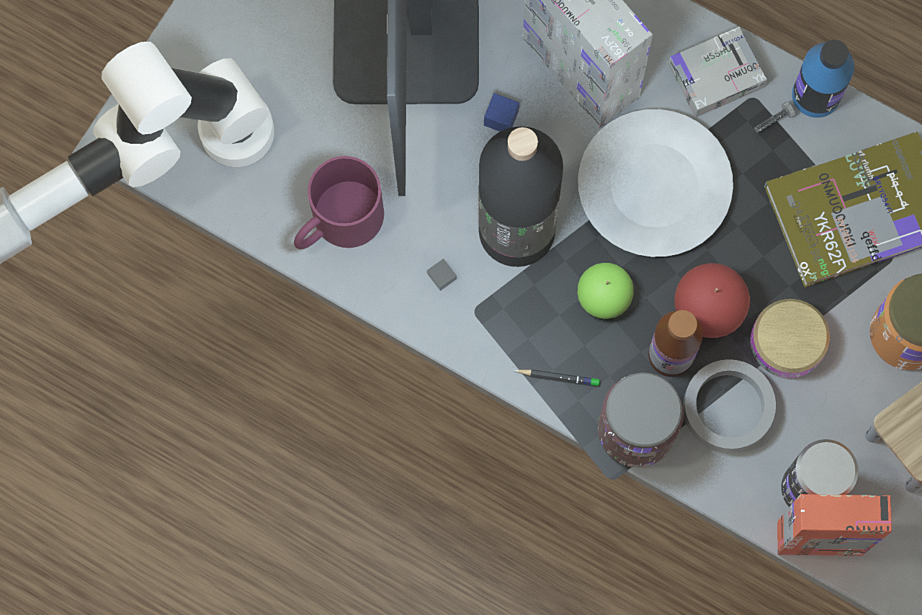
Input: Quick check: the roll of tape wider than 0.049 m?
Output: Yes.
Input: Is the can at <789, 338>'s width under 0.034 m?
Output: No.
